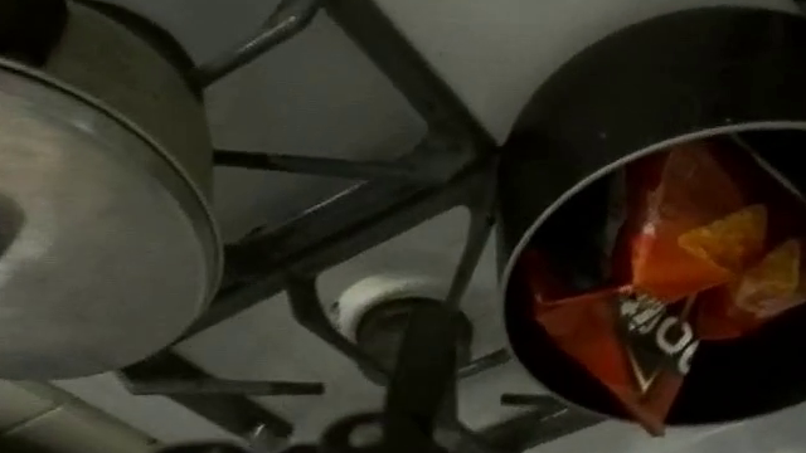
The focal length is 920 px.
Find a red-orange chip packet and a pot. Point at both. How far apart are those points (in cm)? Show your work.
Red-orange chip packet: at (727, 251), depth ~ 34.7 cm
Pot: at (715, 72), depth ~ 33.1 cm
Gap in the image plane ~ 6.5 cm
Depth gap = 34.7 - 33.1 = 1.6 cm
Distance = sqrt(gap in the image plane**2 + depth gap**2) = sqrt(6.5**2 + 1.6**2) = 6.7 cm
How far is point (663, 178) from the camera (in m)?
0.342
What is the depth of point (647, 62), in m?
0.350
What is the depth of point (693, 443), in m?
0.591
